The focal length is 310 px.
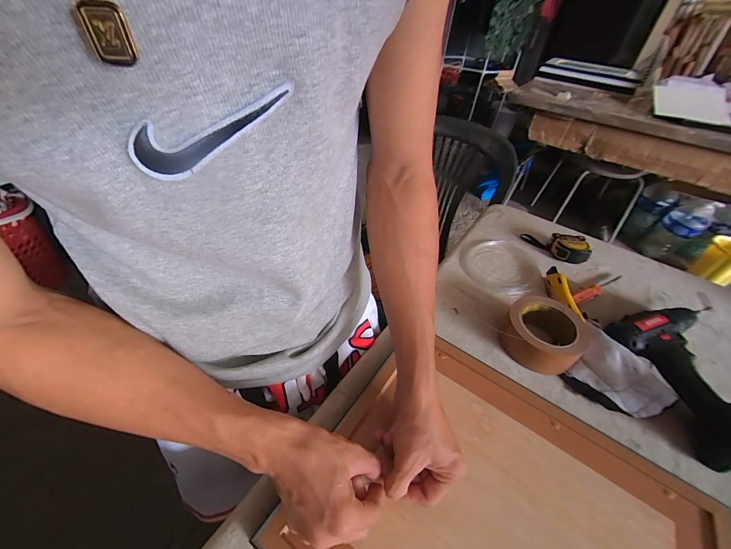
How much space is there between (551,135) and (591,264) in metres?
1.44

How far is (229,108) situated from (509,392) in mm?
430

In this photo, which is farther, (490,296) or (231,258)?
(490,296)

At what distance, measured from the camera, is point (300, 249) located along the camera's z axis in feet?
0.76

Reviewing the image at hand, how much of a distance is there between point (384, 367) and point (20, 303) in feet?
1.12

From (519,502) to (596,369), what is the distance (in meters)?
0.23

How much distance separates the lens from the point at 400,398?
310mm

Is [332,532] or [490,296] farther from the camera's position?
[490,296]

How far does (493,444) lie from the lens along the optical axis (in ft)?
1.17

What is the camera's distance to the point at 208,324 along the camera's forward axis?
10.39 inches

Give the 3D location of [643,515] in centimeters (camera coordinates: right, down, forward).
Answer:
(28.7, 24.8, 31.7)

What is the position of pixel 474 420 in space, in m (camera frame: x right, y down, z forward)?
(0.133, 0.177, 0.373)

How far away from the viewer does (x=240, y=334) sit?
0.28 metres

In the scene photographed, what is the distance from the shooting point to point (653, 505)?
325 mm

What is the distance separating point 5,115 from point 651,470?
0.58 meters

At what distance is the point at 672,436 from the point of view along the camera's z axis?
38.8 centimetres

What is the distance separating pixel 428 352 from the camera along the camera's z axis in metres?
0.30

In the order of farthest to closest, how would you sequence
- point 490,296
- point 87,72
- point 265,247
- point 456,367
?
point 490,296
point 456,367
point 265,247
point 87,72

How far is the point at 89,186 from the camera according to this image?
0.474 feet

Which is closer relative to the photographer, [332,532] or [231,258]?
[231,258]

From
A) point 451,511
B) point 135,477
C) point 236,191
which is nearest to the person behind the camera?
point 236,191

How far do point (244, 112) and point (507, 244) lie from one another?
0.66 m

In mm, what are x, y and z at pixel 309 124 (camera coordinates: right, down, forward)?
(-31, -83, 170)
